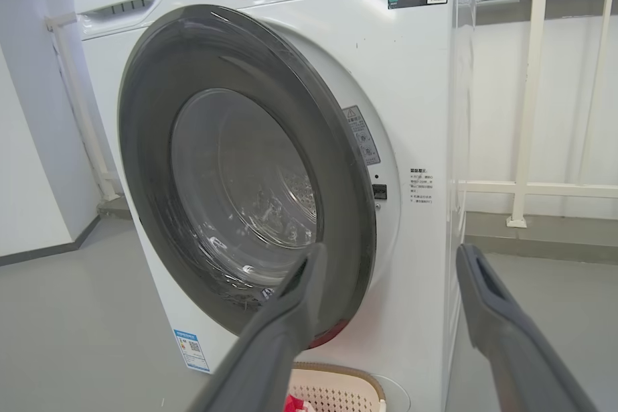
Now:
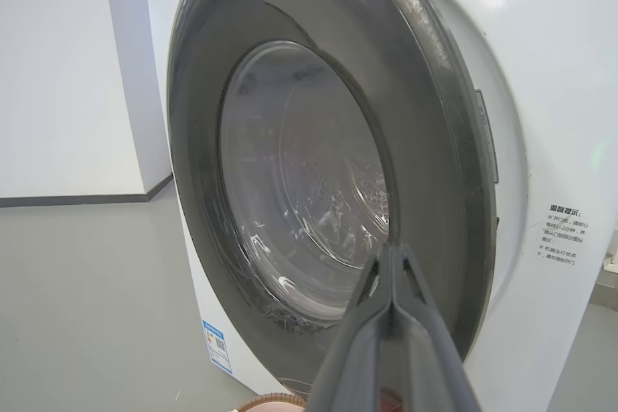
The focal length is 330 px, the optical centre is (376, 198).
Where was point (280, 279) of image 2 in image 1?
[244, 268]
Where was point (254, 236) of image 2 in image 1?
[211, 238]
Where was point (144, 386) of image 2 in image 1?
[127, 405]
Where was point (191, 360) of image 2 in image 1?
[167, 373]
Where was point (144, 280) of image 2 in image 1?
[100, 320]
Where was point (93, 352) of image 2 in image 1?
[67, 390]
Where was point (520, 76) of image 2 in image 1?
[375, 94]
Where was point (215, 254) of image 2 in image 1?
[181, 261]
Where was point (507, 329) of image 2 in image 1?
[405, 257]
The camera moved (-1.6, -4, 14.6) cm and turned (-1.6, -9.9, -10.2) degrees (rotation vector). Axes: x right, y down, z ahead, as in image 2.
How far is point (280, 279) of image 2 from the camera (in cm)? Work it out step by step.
In image 1: (244, 268)
Lens distortion: small
Without the rotation = (244, 268) rotated by (1.6, 9.9, 10.2) degrees = (298, 237)
Shift in y = 237 − 279 = -42 px
Pixels from centre = 237 − 198 = 39 px
Depth = (focal length × move down − pixels from centre × move ahead) ÷ shift = (330 × (-4) − 39 × 14.6) ÷ (-42) = (-1320 − 569.4) ÷ (-42) = -1889.4 ÷ (-42) = 45.0 cm
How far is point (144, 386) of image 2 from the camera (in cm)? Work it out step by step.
In image 1: (127, 405)
Lens distortion: too large to triangulate
Estimated depth ≈ 63.5 cm
